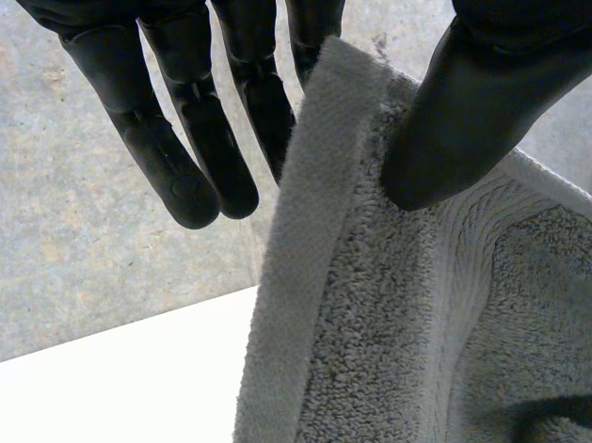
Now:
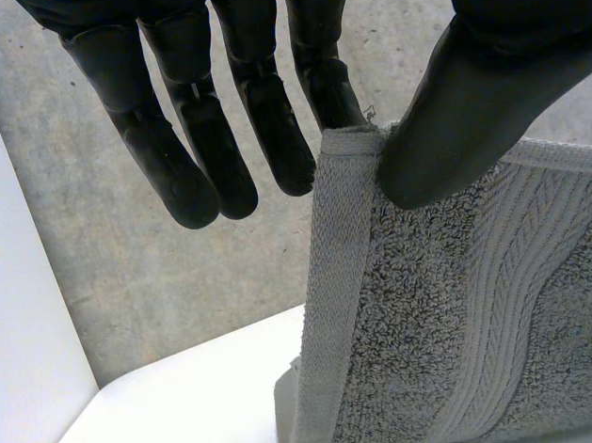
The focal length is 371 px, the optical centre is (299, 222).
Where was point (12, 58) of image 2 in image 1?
out of view
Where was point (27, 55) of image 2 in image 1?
out of view
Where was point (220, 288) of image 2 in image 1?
[49, 298]
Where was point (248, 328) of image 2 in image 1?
[77, 343]
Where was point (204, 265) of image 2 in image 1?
[32, 273]
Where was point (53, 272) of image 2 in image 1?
out of view
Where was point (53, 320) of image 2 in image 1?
out of view
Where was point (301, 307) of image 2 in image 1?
[140, 323]
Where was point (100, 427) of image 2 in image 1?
out of view
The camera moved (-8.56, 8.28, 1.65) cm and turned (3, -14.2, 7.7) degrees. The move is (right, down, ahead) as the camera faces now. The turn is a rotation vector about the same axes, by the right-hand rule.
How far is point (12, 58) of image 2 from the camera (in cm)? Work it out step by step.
In image 1: out of view, so can't triangulate
Depth ≈ 57.2 cm
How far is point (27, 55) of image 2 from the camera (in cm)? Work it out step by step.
In image 1: out of view, so can't triangulate
Depth ≈ 57.5 cm
